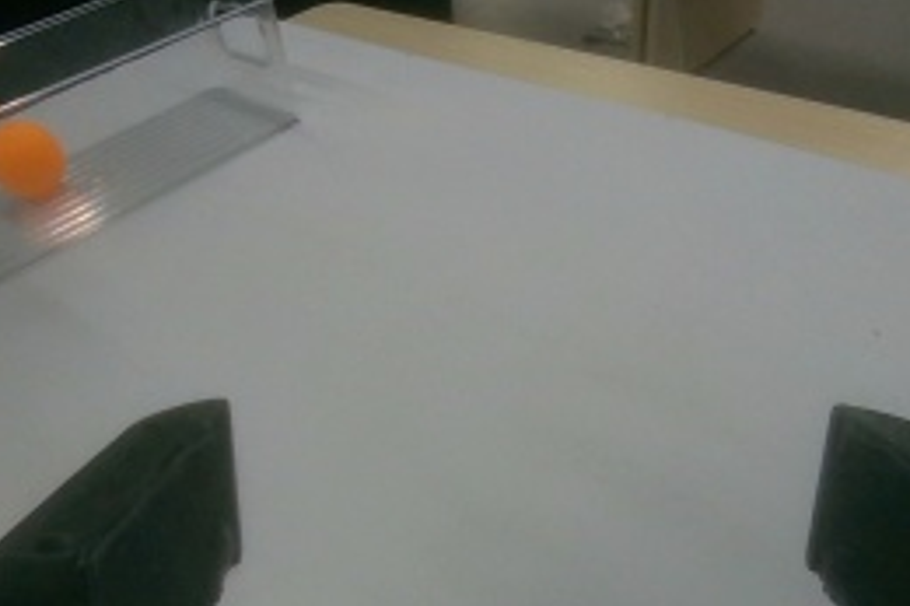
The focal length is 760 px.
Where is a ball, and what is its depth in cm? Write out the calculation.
Position in the image: (22, 162)
Endpoints: (2, 186), (51, 137)
Size in the image = sqrt((51 - 2)^2 + (186 - 137)^2) = 69 px
Physical size ≈ 3.3 cm
Distance = focal length * physical size / size in the image = 760 * 3.3 / 69 = 36.3 cm
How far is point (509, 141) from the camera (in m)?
0.421
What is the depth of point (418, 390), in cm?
29.0
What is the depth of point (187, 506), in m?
0.080
